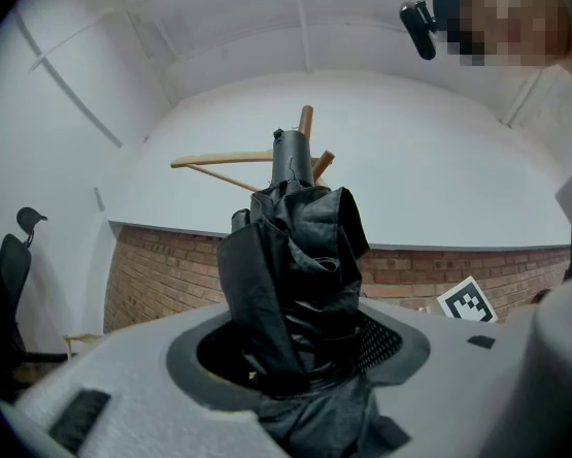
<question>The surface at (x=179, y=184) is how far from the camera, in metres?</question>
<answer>The depth is 0.818 metres.</answer>
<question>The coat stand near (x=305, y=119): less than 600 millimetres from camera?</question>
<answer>Yes</answer>
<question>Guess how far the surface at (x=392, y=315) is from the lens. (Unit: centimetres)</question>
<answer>Roughly 6.9 centimetres.</answer>
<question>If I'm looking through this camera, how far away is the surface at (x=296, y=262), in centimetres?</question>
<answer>It's roughly 7.6 centimetres from the lens.</answer>
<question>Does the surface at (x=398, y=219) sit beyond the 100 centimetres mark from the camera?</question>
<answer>No</answer>
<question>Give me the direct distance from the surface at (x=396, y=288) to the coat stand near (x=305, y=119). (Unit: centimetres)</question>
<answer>Around 70.7 centimetres, point to point.</answer>
